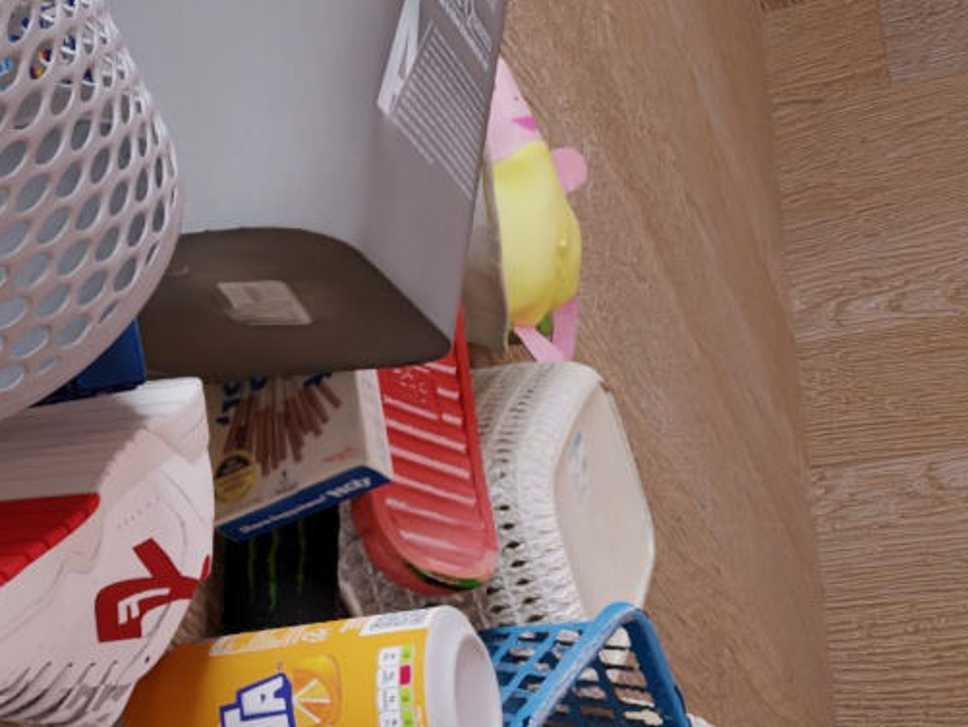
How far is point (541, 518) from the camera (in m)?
0.89
